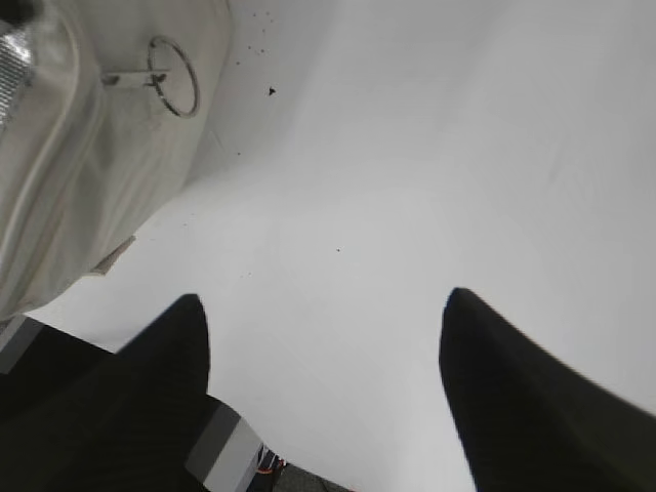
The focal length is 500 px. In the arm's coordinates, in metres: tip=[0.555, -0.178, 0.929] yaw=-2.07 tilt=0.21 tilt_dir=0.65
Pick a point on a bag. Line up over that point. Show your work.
Bag: at (113, 154)
Where the gripper would land: (374, 181)
Gap right in the picture ≈ -0.082 m
Gap up in the picture ≈ 0.031 m
Picture right, in the arm's axes = (cos(yaw), sin(yaw)) = (cos(-2.07), sin(-2.07)) = (-0.479, -0.878)
Picture up, in the arm's axes = (-sin(yaw), cos(yaw)) = (0.878, -0.479)
Move = gap right × picture right + gap up × picture up = -0.082 × (-0.479, -0.878) + 0.031 × (0.878, -0.479) = (0.066, 0.057) m
Target = tip + move = (0.555, -0.178) + (0.066, 0.057) = (0.621, -0.121) m
Length of the move = √(0.066² + 0.057²) = 0.087 m
Lined up already (within 0.02 m)? 0.087 ≥ 0.02, so no
